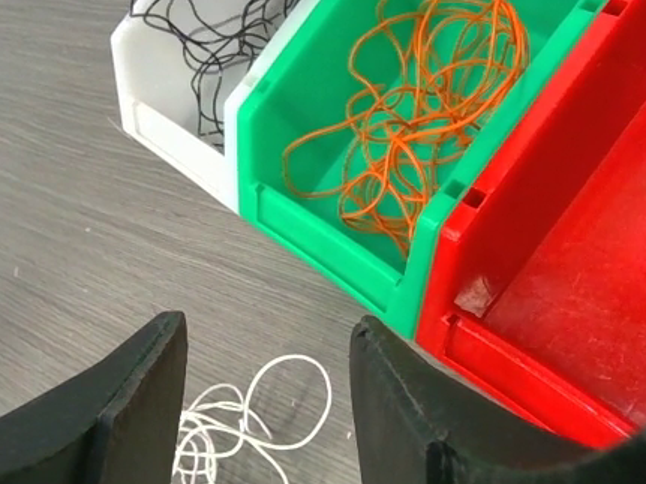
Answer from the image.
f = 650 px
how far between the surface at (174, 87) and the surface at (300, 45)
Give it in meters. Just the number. 0.132
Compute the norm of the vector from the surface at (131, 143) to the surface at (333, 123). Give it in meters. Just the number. 0.175
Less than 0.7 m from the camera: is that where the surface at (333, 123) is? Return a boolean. true
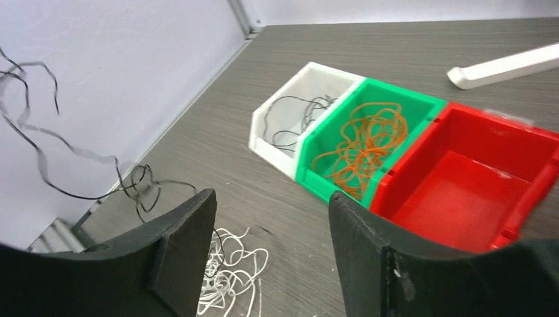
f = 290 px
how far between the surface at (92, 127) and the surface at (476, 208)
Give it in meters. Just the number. 0.735
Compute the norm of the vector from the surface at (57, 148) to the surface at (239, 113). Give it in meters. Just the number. 0.395
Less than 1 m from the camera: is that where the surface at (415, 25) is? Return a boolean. true
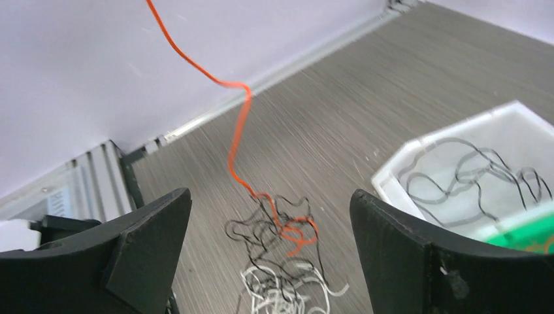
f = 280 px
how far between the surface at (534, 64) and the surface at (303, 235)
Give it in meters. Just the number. 0.466
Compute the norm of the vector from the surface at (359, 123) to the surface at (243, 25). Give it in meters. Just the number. 0.297
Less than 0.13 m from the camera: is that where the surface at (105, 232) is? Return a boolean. true
